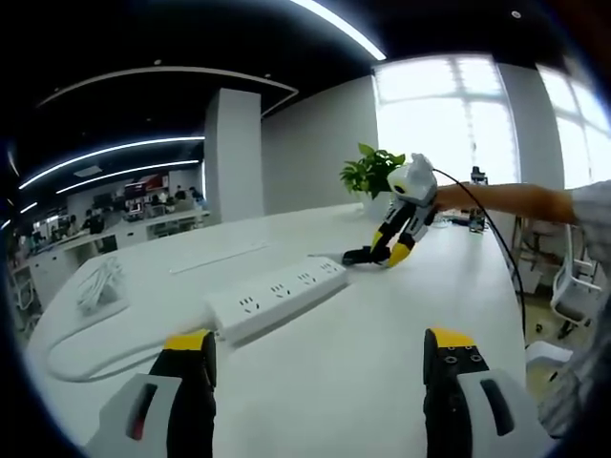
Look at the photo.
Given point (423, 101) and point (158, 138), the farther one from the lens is point (158, 138).
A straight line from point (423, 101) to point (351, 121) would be 1.04 meters long.
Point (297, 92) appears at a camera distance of 2.64 meters.
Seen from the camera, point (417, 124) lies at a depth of 1.85 meters.
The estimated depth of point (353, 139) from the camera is 2.45 meters.
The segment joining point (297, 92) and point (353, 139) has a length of 1.34 meters.
